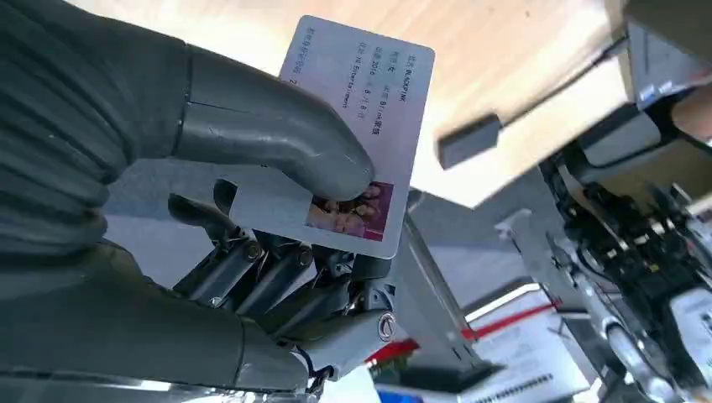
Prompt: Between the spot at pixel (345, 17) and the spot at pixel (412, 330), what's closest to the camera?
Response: spot at pixel (345, 17)

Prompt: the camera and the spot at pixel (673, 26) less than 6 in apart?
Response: No

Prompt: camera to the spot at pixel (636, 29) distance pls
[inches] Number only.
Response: 13.8

